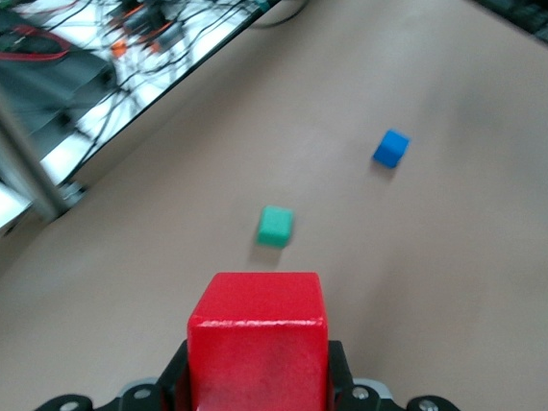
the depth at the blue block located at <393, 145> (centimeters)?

75.2 centimeters

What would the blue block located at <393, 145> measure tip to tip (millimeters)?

69 millimeters

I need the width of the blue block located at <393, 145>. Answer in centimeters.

4.8 centimeters

